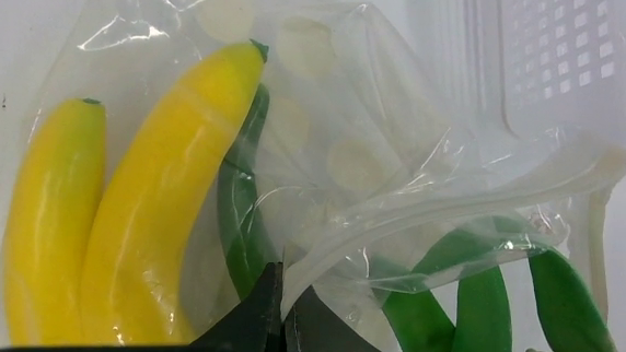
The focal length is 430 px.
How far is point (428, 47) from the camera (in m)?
0.28
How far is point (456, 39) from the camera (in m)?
0.29
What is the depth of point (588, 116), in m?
0.22
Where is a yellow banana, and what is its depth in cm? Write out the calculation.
Location: (58, 190)
Edges: (9, 216), (90, 227)
Size in pixels = sqrt((90 - 9)**2 + (227 - 216)**2) = 82 px
Actual size ~ 3.1 cm
Distance = focal length * actual size / size in pixels = 430 * 3.1 / 82 = 16.3 cm
